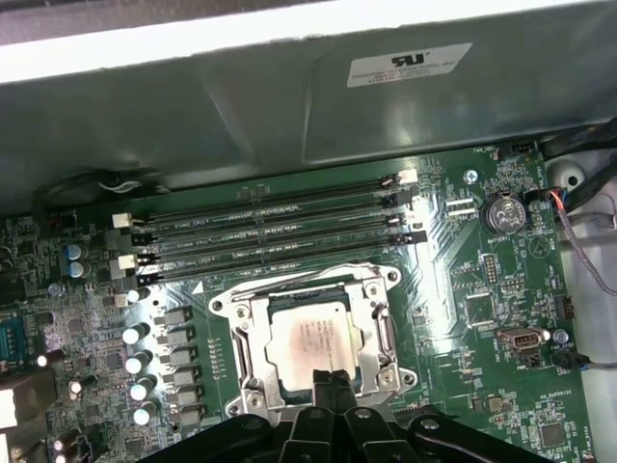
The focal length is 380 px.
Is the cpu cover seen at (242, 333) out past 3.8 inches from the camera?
yep

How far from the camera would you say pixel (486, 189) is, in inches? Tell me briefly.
About 8.3 inches from the camera.

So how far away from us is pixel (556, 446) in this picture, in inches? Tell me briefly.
Its depth is about 8.1 inches.

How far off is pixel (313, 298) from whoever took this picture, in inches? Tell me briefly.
Estimated at 7.8 inches.

